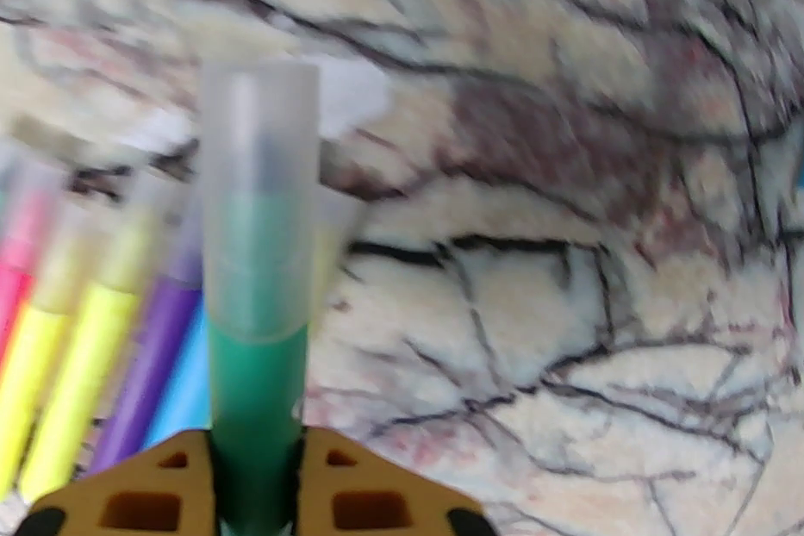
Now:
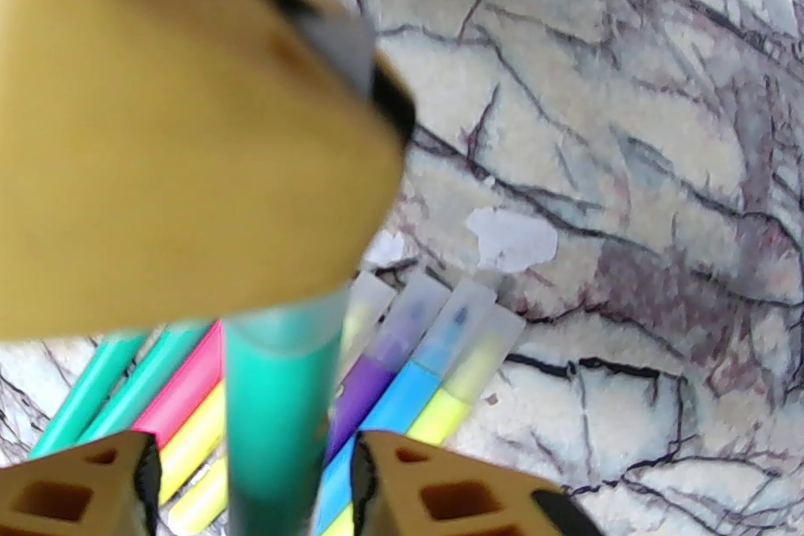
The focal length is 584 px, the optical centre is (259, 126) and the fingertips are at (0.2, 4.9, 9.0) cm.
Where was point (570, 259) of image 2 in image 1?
[412, 108]
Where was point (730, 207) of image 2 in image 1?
[629, 18]
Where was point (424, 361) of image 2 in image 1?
[240, 272]
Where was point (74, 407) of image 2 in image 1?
out of view
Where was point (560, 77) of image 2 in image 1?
out of view
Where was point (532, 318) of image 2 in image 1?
[373, 192]
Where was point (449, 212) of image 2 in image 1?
[234, 69]
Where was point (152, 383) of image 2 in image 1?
out of view
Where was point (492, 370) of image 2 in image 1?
[333, 269]
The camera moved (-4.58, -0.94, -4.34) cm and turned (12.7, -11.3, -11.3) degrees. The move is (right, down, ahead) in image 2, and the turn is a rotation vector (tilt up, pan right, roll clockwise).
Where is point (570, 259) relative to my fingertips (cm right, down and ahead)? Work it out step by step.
Same point in image 1: (412, 108)
Lens distortion: too large to triangulate
Depth by eye: about 18.5 cm
Right of the camera: about 11.4 cm
Down from the camera: about 4.9 cm
From the fingertips = (right, down, depth) - fingertips = (11.4, 4.9, 18.5) - (0.2, 4.9, 9.0) = (11.2, 0.0, 9.5) cm
Would closing now pinch that exact spot? no
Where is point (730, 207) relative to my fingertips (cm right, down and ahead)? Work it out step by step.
Same point in image 1: (629, 18)
Lens distortion: too large to triangulate
Depth by eye: about 16.5 cm
Right of the camera: about 18.5 cm
Down from the camera: about 3.2 cm
From the fingertips = (right, down, depth) - fingertips = (18.5, 3.2, 16.5) - (0.2, 4.9, 9.0) = (18.3, -1.7, 7.5) cm
Would closing now pinch that exact spot? no
